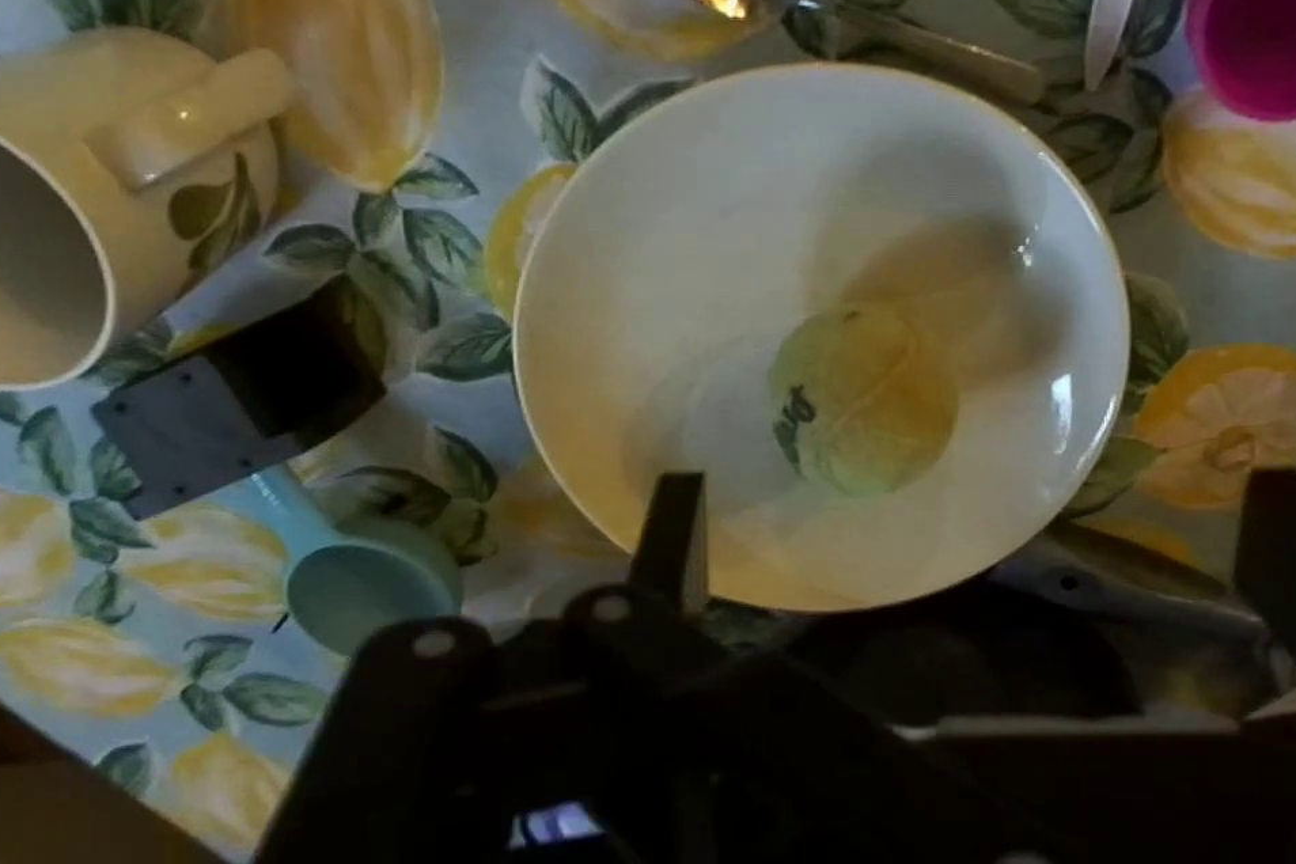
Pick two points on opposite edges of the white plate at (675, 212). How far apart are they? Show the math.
True size: about 21.1 cm
Opposite edges: (558, 200), (1088, 468)
Apparent size = sqrt((1088 - 558)^2 + (468 - 200)^2) = 594 px
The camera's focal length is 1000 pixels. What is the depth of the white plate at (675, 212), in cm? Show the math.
Depth = focal length * true size / apparent size = 1000 * 21.1 / 594 = 35.5 cm
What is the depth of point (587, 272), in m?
0.347
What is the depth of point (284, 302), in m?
0.374
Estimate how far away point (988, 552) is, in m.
0.392
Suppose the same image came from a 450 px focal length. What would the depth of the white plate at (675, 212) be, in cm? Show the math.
Depth = focal length * true size / apparent size = 450 * 21.1 / 594 = 16.0 cm
